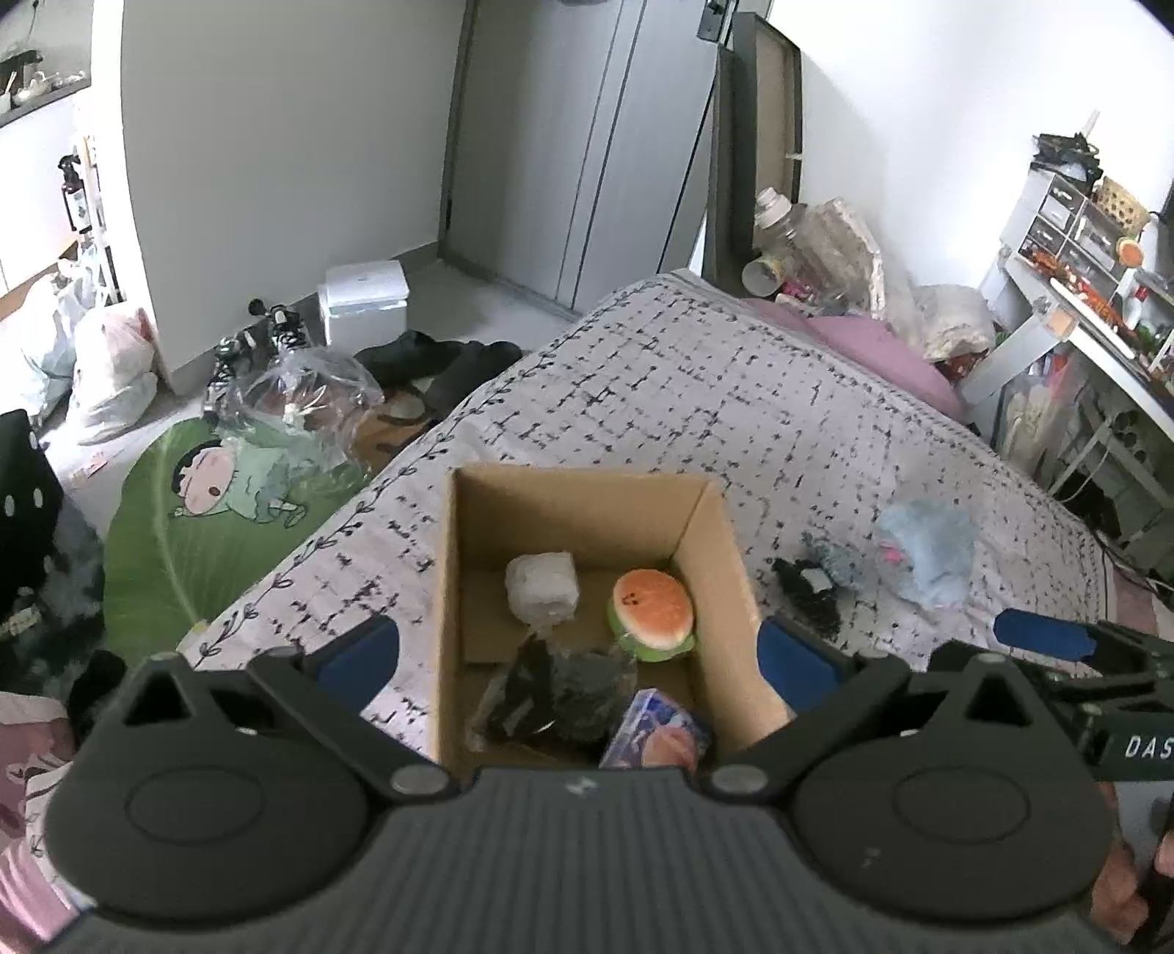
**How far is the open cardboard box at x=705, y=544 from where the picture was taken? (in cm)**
approximately 31.6 cm

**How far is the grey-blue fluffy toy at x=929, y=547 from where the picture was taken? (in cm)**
approximately 36.4 cm

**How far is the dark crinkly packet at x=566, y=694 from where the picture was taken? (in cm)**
approximately 27.8 cm

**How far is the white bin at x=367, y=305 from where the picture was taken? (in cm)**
approximately 112.5 cm

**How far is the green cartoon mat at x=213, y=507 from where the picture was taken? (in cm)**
approximately 84.2 cm

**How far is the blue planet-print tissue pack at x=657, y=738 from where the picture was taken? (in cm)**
approximately 25.8 cm

